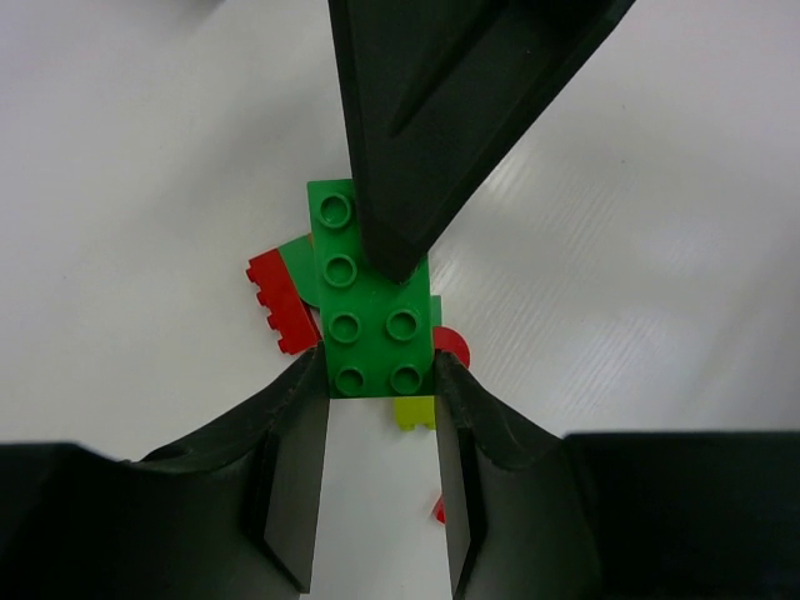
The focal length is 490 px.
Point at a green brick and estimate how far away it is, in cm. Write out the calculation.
Location: (376, 319)
Edges: (317, 293), (429, 282)
Apparent size = √((429 − 317)² + (293 − 282)²) = 113 px
Physical size ≈ 3.1 cm
Distance = focal length × physical size / apparent size = 490 × 3.1 / 113 = 13.4 cm
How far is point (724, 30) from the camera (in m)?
0.361
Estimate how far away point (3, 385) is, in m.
0.308
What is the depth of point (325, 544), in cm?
31.0
